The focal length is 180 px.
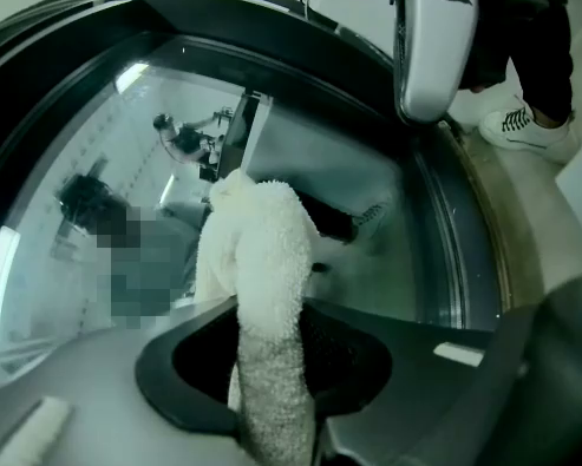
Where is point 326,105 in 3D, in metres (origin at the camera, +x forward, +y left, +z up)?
(0.378, -0.098, 0.313)

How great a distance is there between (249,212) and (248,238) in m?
0.01

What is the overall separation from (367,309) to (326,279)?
300mm

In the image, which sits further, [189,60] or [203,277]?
[189,60]

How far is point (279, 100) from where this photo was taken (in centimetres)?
37.3

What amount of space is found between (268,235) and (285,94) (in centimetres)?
42.5

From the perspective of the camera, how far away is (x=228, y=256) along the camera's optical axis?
3.58 inches

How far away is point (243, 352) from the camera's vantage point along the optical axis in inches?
2.89

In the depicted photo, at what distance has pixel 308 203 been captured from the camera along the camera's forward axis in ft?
2.12

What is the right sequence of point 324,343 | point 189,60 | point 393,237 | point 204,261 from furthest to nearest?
point 393,237, point 189,60, point 204,261, point 324,343

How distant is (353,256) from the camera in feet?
2.56

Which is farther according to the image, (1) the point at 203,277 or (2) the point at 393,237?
(2) the point at 393,237

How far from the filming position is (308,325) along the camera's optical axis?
8.0 cm

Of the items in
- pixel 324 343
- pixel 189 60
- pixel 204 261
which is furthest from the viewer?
pixel 189 60

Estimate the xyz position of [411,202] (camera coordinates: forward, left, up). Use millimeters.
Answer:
(504, -374, 86)

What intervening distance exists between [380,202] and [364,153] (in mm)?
206

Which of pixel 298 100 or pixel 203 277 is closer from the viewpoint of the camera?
pixel 203 277

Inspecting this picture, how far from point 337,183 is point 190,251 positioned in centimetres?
59.1

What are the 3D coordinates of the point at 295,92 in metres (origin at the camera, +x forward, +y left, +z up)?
(0.347, -0.021, 0.330)

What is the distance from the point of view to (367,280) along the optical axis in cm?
69.5

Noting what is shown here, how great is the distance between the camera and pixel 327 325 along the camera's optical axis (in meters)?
0.07

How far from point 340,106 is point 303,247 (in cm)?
44.5

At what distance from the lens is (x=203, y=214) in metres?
0.62
